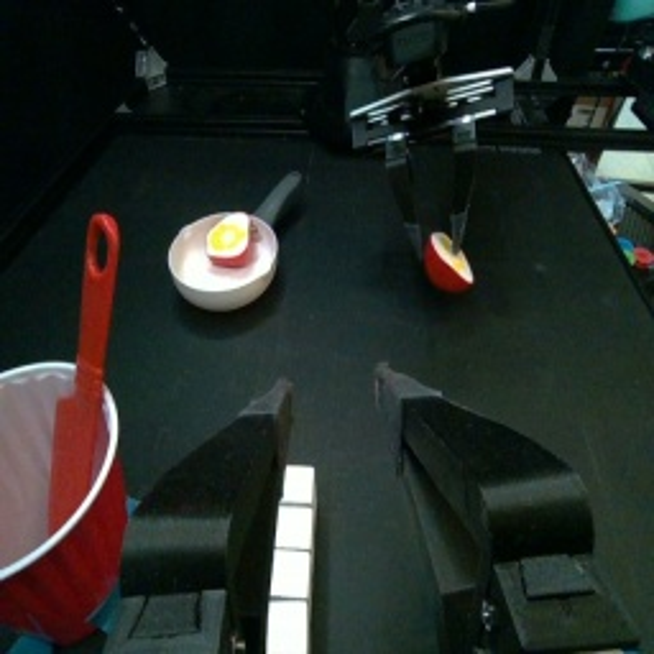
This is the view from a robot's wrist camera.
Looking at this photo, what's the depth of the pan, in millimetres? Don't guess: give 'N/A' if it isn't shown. 421 mm
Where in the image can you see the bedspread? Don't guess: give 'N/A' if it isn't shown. N/A
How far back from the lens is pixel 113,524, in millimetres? 231 mm
